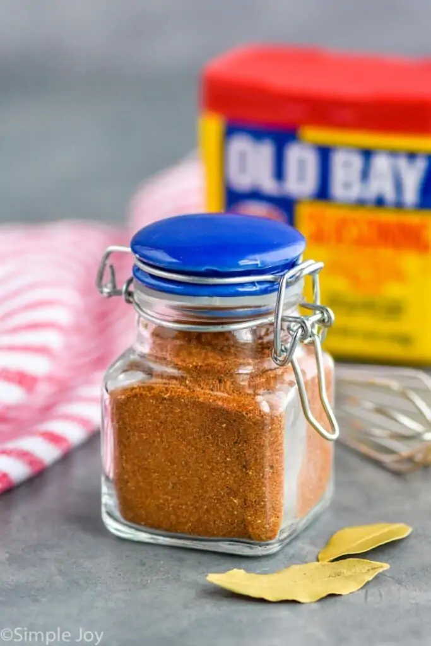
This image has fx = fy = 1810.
Operator: Roughly how long would you say the metal wire clasp located at (x=279, y=351) is, in meters?
Robot: 0.062 metres
Operator: What is the longest dimension of the blue ceramic lid located at (x=216, y=252), in meters?
Robot: 0.043 metres
Operator: Depth reading at the dried bay leaf located at (x=301, y=581), in meters?
Robot: 0.466 metres
